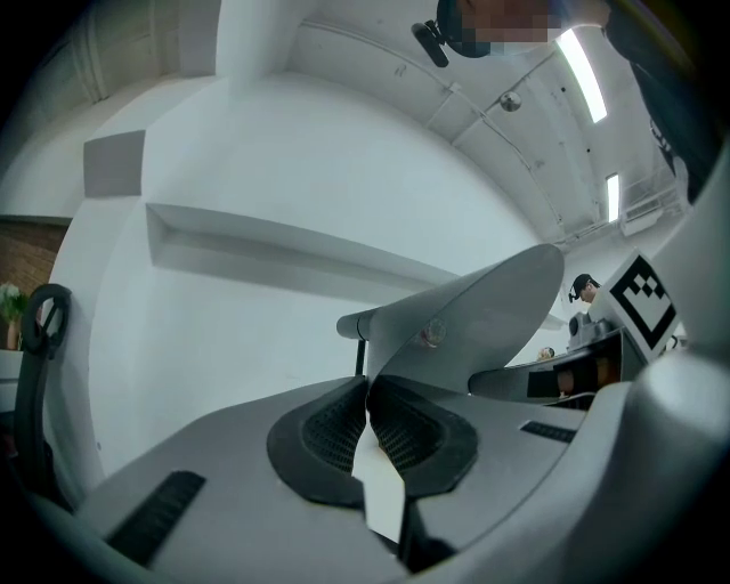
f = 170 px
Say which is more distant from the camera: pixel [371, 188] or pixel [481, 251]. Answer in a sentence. Between pixel [371, 188] and pixel [481, 251], the more distant from the lens is pixel [481, 251].
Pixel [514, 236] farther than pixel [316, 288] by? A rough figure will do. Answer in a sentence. The range offset of pixel [514, 236] beyond pixel [316, 288] is 77 cm.
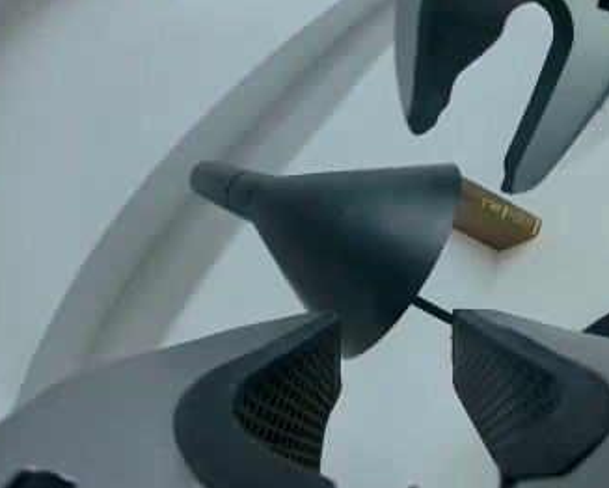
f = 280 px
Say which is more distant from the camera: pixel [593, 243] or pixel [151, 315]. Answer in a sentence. Between pixel [593, 243] and pixel [151, 315], the more distant from the lens is pixel [151, 315].
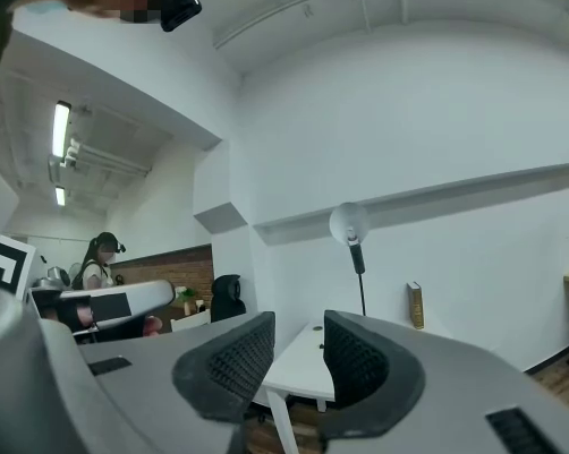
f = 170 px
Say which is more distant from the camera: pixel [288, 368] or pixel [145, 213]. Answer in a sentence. Between pixel [288, 368] and pixel [145, 213], the more distant from the lens is pixel [145, 213].
